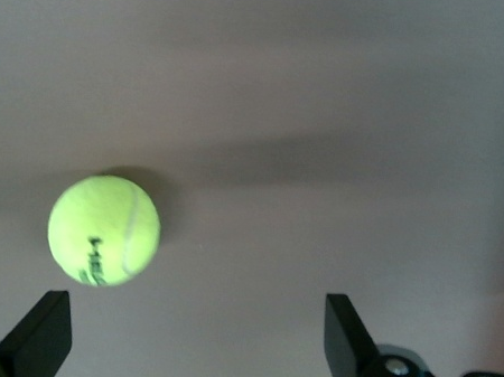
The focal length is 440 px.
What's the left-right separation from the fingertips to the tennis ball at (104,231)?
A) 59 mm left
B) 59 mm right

A)

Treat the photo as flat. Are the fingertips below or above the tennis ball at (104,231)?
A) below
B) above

A)

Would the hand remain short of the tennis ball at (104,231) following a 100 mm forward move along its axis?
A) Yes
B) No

B)

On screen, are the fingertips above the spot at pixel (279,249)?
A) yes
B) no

B)

